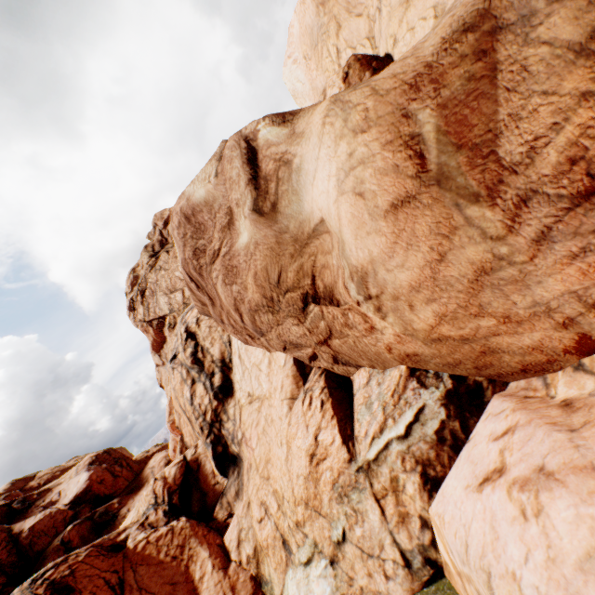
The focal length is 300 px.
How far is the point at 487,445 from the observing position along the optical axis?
18.9 ft

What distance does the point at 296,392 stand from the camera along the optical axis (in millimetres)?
10195

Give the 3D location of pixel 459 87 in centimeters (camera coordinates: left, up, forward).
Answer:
(-293, 378, 537)

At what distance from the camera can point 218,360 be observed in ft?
49.6

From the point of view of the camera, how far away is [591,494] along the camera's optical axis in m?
3.54

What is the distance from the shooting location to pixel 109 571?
34.3ft

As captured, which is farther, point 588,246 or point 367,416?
point 367,416

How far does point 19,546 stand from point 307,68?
59.0 metres

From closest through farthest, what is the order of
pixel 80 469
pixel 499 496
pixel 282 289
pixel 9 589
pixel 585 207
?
1. pixel 585 207
2. pixel 499 496
3. pixel 282 289
4. pixel 9 589
5. pixel 80 469

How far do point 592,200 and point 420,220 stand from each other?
90.3 inches

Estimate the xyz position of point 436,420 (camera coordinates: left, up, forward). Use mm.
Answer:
(-3168, -2808, 6781)

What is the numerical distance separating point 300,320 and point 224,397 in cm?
764

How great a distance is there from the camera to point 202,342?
1602 centimetres

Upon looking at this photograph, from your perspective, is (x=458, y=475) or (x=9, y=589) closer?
(x=458, y=475)

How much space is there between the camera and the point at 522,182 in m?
4.69

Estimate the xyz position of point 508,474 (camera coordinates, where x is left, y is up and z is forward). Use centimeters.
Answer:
(-343, -288, 484)

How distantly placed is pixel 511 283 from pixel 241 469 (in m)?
13.0

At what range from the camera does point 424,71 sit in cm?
561

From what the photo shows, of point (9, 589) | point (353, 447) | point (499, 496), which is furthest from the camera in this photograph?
point (9, 589)

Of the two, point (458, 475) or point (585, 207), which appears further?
point (458, 475)

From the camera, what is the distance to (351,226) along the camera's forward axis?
21.0ft

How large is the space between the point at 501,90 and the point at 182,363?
16.6 metres

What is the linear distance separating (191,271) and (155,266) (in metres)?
23.3
